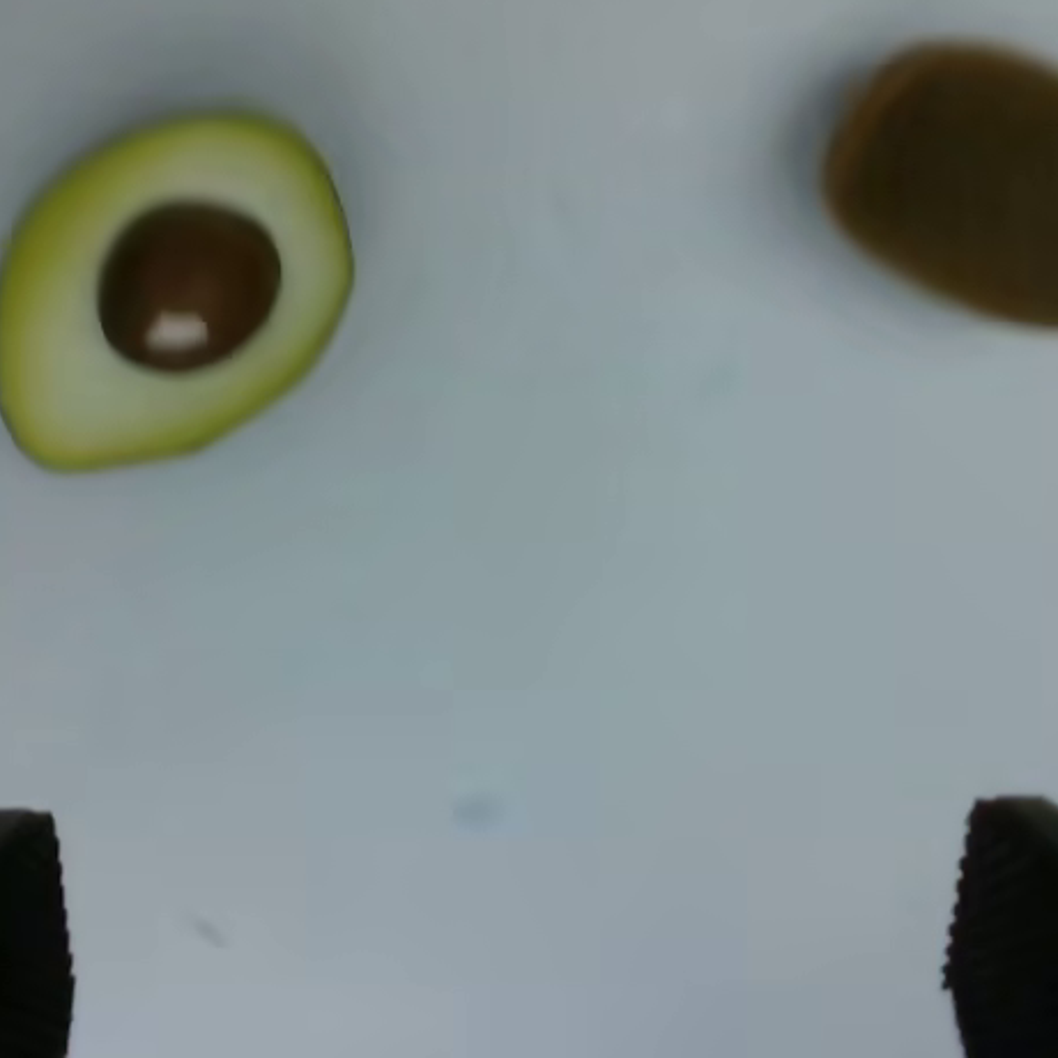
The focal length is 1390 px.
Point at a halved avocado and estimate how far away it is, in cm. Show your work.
Position in the image: (171, 288)
Edge pixels: (128, 137), (205, 445)
Size in the image = √((205 - 128)² + (445 - 137)²) = 317 px
True size ≈ 6.5 cm
Depth = focal length · true size / size in the image = 1390 · 6.5 / 317 = 28.5 cm
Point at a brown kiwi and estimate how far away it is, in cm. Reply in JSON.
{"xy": [1006, 180], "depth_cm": 29.8}
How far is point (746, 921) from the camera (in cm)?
35.9
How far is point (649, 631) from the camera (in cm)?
34.1
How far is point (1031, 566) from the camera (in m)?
0.342
